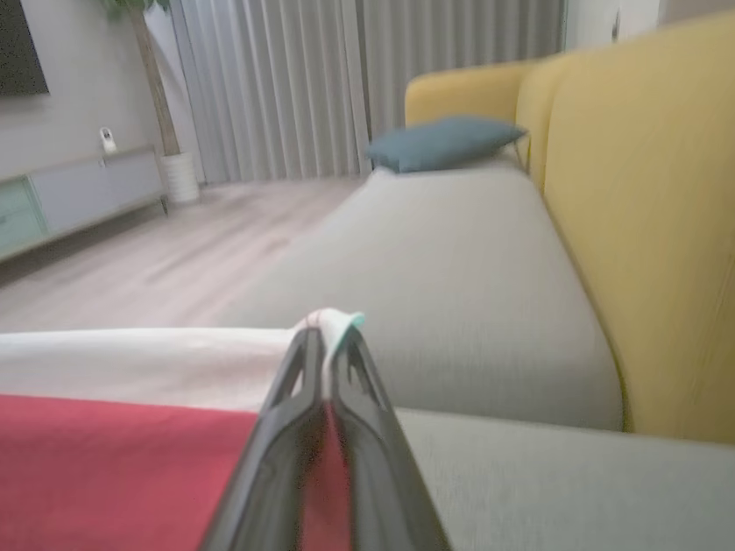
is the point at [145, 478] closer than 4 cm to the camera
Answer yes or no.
No.

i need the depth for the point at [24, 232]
203.1 cm.

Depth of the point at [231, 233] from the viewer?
240.9 cm.

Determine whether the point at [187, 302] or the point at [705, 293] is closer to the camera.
The point at [705, 293].

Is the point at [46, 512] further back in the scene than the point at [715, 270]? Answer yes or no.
No.

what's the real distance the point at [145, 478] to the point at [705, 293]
46.1 cm.

